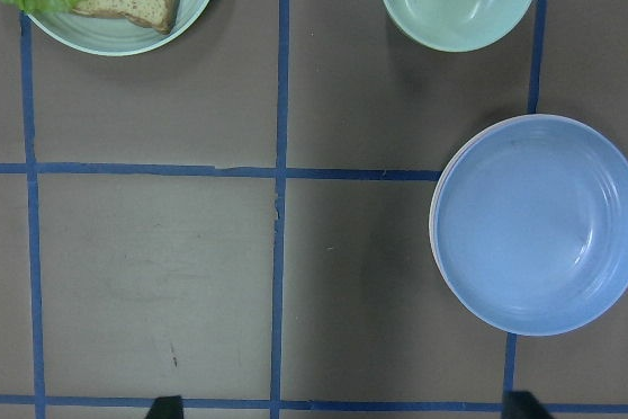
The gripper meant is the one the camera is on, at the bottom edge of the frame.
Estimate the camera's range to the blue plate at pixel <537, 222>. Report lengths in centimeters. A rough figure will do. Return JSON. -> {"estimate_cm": 51}
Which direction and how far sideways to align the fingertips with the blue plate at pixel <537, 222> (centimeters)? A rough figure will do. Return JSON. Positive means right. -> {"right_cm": 22}
